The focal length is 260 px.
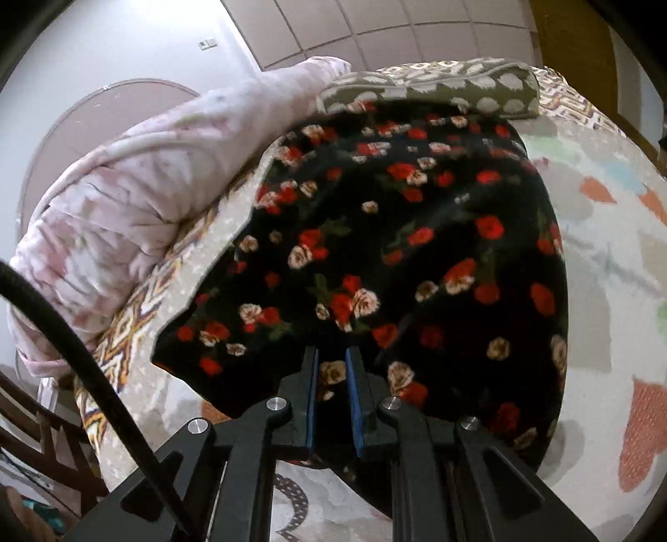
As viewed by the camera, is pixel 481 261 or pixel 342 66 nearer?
pixel 481 261

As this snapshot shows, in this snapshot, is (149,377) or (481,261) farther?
(149,377)

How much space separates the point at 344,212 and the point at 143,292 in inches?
17.15

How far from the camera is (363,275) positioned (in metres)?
0.114

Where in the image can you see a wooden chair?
(46, 442)

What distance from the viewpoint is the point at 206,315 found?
11.9 centimetres

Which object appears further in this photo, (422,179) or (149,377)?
(149,377)

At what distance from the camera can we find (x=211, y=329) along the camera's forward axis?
0.115m

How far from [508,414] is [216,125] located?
1.841 ft

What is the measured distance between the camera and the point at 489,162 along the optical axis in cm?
11.6

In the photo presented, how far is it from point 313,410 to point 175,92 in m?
1.738

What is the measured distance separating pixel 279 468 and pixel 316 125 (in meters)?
0.275

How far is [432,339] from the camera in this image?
0.279 ft

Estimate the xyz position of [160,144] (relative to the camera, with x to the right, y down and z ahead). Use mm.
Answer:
(-298, -253, 328)

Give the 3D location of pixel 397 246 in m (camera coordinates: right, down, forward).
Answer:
(0.031, -0.018, 0.113)

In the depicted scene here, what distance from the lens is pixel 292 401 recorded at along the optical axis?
0.077 meters

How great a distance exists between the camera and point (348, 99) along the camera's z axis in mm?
328

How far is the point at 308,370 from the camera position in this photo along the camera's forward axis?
0.092m
